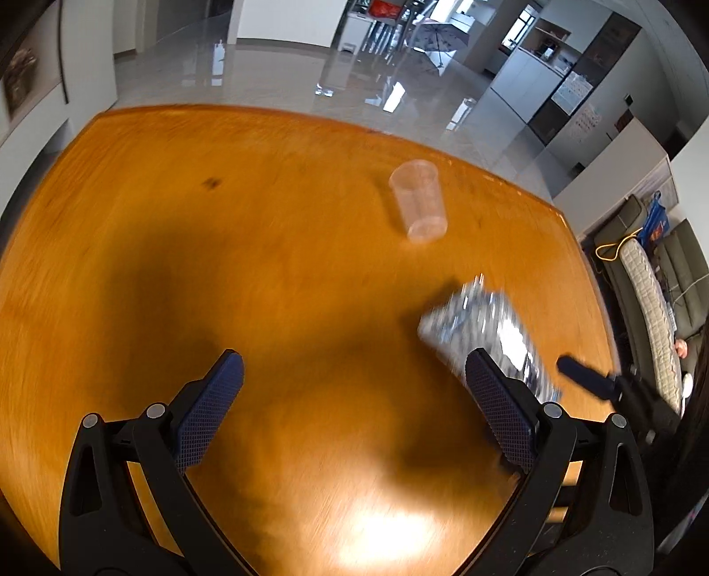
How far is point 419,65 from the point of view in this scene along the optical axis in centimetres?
222.3

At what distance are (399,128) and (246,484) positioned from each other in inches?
58.64

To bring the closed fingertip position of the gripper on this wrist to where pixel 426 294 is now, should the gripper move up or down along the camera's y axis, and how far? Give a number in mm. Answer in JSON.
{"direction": "up", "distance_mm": 27}

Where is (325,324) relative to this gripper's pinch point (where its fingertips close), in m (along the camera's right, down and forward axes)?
(-0.017, -0.010, 0.032)

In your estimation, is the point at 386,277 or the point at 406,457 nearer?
the point at 406,457

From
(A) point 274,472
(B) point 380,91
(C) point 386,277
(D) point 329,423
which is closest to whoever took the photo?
(A) point 274,472

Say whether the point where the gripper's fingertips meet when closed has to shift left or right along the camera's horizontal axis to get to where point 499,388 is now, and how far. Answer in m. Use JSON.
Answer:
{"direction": "right", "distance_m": 0.049}

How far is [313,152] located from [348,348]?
7.00 inches

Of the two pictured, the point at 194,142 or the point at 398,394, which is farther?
the point at 194,142

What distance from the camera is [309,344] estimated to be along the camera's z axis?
0.506ft

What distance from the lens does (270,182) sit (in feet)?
0.65

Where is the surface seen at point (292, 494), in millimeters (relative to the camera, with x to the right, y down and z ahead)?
(-33, 112, 111)

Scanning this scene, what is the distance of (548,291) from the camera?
254 millimetres

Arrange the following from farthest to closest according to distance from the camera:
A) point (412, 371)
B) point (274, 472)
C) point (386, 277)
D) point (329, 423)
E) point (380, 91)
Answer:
point (380, 91) > point (386, 277) > point (412, 371) > point (329, 423) > point (274, 472)

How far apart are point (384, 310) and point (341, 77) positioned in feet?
5.83

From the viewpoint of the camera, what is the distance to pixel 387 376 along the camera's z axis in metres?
0.16

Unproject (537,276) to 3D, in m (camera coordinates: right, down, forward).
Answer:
(0.205, -0.008, 0.258)

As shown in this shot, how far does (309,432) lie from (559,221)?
18.43 inches

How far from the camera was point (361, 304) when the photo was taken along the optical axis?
0.18m

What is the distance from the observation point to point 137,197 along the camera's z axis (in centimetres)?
15.5

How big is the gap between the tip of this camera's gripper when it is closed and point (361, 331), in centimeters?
3.8

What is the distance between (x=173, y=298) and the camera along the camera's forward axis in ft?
0.45

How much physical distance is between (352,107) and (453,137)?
65.6cm

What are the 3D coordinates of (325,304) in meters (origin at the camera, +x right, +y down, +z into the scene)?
(-0.018, 0.012, 0.169)

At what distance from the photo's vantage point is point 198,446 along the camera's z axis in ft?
0.21

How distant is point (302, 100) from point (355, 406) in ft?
4.46

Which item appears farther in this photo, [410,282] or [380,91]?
[380,91]
